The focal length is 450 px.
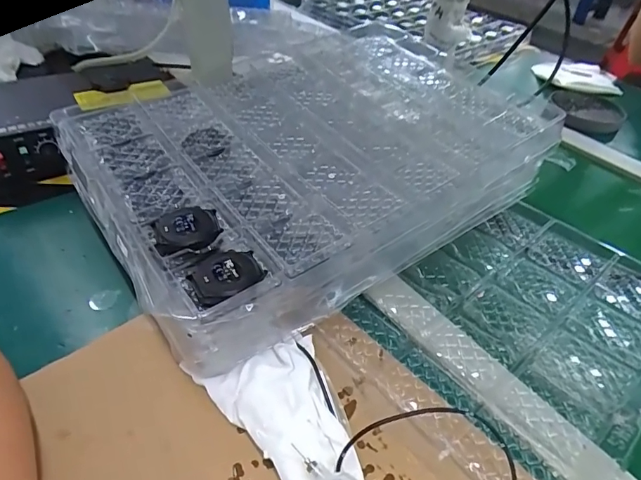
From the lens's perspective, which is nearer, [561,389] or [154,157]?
[561,389]

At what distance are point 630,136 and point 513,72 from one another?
27.5 cm

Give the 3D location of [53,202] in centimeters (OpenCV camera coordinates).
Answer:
(-28.5, -4.0, 47.5)

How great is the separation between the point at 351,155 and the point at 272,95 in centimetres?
12.8

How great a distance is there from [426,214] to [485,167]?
8.8 cm

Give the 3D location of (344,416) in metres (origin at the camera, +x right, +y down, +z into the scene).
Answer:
(0.017, 0.124, 0.313)

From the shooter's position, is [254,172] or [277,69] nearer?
[254,172]

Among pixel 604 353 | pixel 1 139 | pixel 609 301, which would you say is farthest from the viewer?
pixel 1 139

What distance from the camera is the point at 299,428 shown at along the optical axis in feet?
0.943

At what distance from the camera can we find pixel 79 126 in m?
0.436

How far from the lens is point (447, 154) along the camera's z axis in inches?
17.75

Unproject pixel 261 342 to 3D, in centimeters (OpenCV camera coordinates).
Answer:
(-4.5, 7.9, 34.1)

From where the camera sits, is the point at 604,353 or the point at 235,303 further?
the point at 604,353

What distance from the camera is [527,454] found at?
0.990 ft

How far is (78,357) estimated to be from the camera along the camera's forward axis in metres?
0.335

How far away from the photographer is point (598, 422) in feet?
1.066

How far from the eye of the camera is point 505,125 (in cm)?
48.0

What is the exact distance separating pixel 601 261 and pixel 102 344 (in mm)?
475

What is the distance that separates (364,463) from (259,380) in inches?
3.51

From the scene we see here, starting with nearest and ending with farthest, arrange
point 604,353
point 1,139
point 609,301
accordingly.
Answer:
1. point 604,353
2. point 609,301
3. point 1,139

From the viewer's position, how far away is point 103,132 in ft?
1.431

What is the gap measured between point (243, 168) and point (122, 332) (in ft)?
0.574

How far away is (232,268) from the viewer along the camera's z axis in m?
0.319
